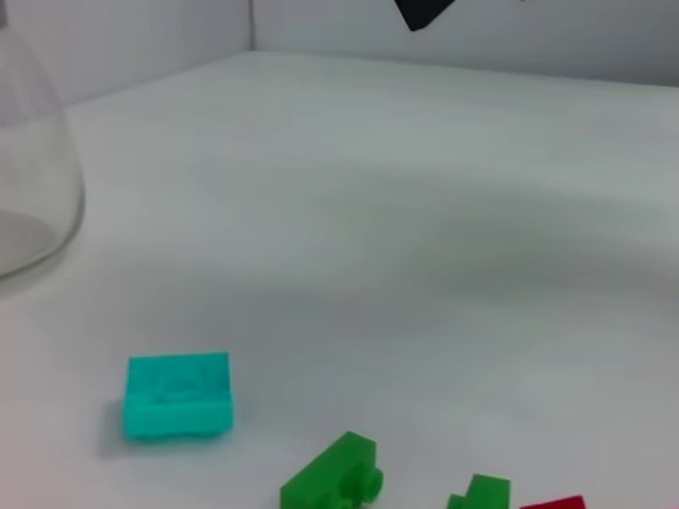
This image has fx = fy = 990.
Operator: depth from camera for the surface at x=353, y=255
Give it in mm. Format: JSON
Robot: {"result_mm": 430}
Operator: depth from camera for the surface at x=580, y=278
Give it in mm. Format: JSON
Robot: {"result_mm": 409}
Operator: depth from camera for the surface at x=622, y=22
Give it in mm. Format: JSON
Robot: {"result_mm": 767}
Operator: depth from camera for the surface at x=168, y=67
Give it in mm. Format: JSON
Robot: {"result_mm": 775}
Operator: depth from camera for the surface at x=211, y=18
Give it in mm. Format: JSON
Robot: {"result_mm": 816}
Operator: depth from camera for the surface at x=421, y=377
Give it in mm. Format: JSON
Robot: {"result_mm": 331}
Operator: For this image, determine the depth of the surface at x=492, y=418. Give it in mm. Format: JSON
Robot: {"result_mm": 308}
